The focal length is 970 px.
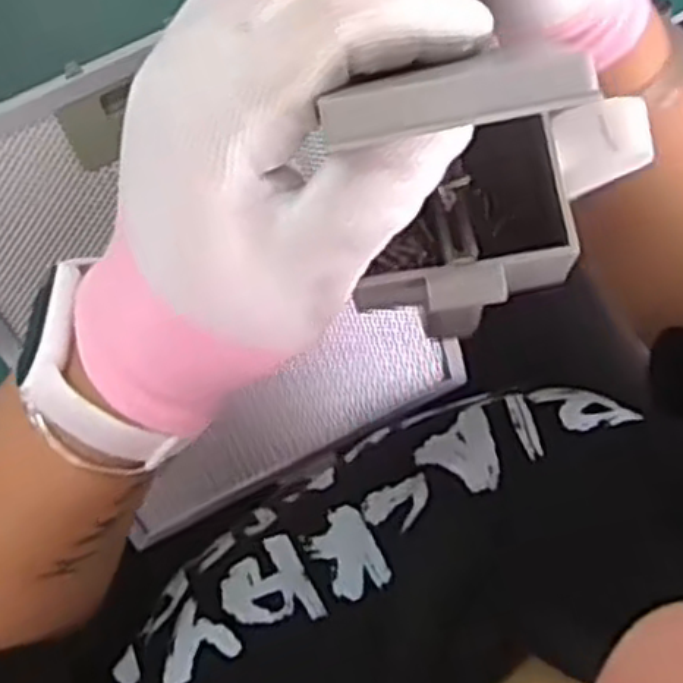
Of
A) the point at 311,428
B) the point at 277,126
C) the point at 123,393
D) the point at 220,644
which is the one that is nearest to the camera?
the point at 277,126

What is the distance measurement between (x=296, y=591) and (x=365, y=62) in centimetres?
19.6

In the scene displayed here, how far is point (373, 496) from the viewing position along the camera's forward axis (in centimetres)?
37.5

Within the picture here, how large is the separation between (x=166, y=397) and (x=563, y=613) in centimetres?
13.6

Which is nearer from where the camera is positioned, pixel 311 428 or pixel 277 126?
pixel 277 126

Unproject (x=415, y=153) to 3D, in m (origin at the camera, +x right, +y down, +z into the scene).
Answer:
(0.016, -0.042, 0.212)

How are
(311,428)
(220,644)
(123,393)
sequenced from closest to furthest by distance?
(123,393) < (220,644) < (311,428)

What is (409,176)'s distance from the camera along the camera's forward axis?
0.215 metres

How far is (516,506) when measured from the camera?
0.346 meters

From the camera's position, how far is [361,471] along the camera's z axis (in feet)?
1.273

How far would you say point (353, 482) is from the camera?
383mm

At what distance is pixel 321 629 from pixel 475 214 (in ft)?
0.476

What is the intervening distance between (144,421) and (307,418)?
39.2 centimetres

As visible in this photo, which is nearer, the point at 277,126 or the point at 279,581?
the point at 277,126

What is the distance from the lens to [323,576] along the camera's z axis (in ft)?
1.151

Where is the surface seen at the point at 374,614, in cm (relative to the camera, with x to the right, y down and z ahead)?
(1.0, 8.9, 33.5)

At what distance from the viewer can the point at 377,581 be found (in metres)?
0.349

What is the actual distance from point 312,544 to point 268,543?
0.053ft

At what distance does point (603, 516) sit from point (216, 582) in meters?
0.135

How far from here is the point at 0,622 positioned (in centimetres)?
34.9

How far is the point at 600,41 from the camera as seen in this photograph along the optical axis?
339 millimetres

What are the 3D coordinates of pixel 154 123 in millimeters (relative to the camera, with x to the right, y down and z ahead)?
(-47, -55, 238)

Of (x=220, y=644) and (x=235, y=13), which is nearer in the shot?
(x=235, y=13)
